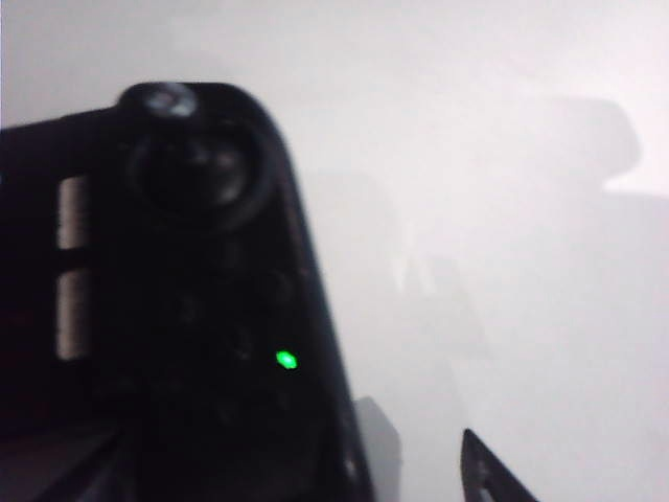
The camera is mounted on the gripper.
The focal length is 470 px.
(1) The spot at pixel 582,187: less than 13 in from camera?
Solution: yes
(2) depth of the spot at pixel 247,65
Give it in inches.
Solution: around 6.7 in
(3) is the camera less than 4 in away from the spot at pixel 97,55
Solution: no
(4) Depth reading at the spot at pixel 139,393 in inches?
Solution: around 3.5 in
(5) Can you tell how far the spot at pixel 344,250 is from the camera in inches?
Solution: around 5.5 in
(6) Looking at this photo, what's the depth of the spot at pixel 18,156 in inches?
Solution: around 4.6 in
